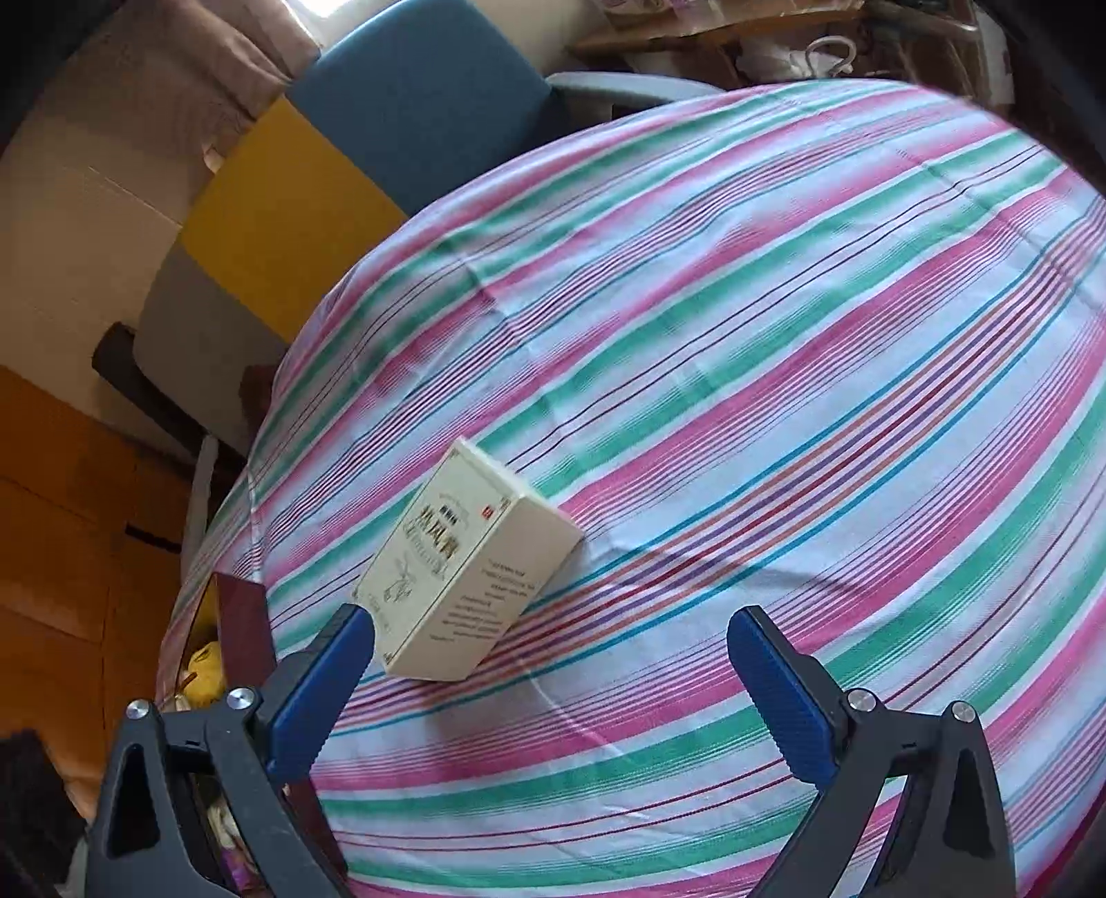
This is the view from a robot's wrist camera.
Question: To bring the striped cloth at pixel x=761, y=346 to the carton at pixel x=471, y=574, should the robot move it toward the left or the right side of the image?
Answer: Left

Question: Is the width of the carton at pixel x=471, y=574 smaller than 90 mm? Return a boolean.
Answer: True

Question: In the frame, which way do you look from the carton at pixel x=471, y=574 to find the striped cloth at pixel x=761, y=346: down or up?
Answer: Up

